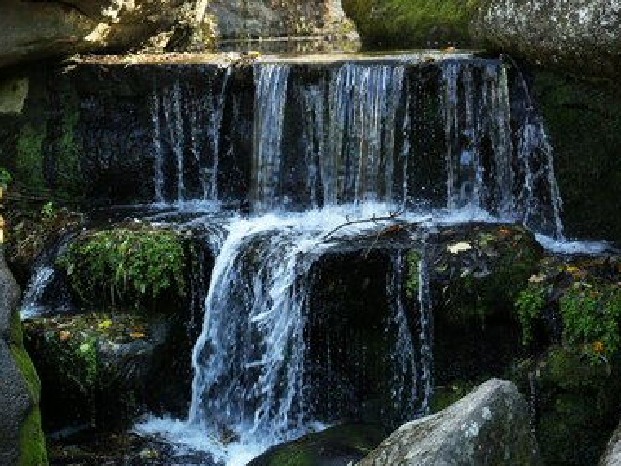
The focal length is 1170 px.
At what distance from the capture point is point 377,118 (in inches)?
357

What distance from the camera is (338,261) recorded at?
8.02m

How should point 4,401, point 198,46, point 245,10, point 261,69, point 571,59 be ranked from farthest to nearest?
point 245,10 > point 198,46 > point 261,69 > point 571,59 > point 4,401

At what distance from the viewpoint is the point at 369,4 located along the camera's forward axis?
11559 millimetres

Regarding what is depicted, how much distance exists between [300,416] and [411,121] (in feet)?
8.08

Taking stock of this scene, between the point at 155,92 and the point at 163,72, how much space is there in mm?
201

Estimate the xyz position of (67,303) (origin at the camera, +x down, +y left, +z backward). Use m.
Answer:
(0.53, 1.83, -8.69)

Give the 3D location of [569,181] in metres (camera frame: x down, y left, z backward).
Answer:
(-0.36, -1.83, -8.42)

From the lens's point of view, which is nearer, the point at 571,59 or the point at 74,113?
the point at 571,59

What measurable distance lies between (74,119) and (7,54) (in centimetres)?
109

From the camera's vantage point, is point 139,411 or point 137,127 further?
point 137,127

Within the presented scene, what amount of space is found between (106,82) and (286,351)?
3.44 meters

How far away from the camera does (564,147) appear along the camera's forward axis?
8407 mm

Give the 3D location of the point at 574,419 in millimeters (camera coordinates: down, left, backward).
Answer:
(1117, -1576, -7072)

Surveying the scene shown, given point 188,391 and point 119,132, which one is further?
point 119,132

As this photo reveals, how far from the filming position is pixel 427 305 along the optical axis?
774 centimetres

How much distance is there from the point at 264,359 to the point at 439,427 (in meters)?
4.14

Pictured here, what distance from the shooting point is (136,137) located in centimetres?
1035

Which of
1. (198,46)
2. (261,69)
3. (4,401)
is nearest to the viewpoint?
(4,401)

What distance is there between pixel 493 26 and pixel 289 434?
129 inches

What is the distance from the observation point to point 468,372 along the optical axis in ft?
25.5

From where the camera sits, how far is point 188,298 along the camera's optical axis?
8491mm

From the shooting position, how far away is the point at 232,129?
10.0 meters
